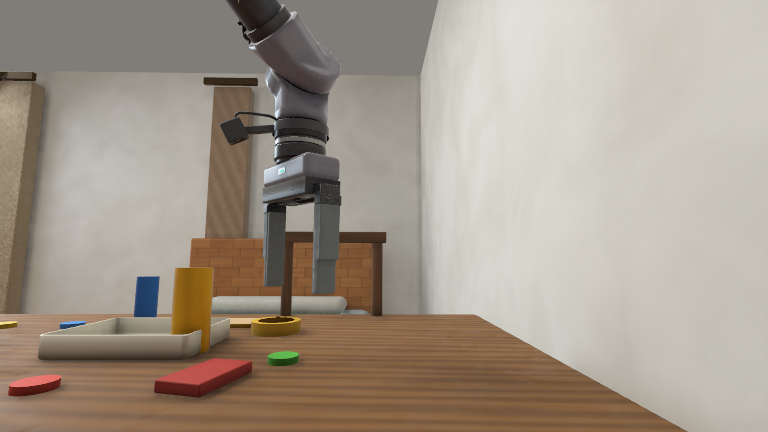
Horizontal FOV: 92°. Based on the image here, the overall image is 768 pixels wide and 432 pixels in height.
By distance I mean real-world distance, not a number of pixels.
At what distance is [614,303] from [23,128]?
4.462 m

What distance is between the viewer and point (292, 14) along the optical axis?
430 mm

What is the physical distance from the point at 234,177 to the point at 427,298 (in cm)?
193.7

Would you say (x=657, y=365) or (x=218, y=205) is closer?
(x=657, y=365)

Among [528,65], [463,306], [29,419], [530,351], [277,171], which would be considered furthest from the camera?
[463,306]

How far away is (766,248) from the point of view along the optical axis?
0.383 m

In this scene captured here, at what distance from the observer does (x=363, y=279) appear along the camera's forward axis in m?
3.095

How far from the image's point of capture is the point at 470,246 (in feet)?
5.228

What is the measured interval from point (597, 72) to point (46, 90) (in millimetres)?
4532

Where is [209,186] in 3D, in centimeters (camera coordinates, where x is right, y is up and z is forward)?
(-150.9, 25.5, 321.3)

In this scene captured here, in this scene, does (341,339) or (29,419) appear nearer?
(29,419)

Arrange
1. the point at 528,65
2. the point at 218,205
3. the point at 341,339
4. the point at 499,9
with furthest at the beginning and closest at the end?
the point at 218,205, the point at 499,9, the point at 528,65, the point at 341,339

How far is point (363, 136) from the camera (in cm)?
342.7

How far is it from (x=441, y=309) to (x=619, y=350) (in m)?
1.721

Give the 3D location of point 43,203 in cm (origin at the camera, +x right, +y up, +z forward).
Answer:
(-302.2, 11.1, 329.8)

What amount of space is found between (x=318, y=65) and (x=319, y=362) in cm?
35.6

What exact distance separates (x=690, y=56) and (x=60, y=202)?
4.320 metres

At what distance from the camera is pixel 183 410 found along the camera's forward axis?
0.300 meters

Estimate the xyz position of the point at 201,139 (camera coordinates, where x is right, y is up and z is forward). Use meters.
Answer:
(-1.667, 0.699, 3.394)

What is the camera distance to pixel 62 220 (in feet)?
10.774

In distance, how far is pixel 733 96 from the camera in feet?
1.375

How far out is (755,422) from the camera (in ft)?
1.288

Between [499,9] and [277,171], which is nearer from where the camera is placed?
[277,171]
